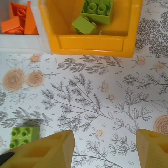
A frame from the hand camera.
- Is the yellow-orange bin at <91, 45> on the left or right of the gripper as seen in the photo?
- Left.
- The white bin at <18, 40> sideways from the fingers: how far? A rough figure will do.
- Left: 13 centimetres.
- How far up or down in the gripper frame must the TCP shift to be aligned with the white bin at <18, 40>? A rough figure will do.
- Up: 5 centimetres.
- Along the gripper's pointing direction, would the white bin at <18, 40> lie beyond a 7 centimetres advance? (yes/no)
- Yes.
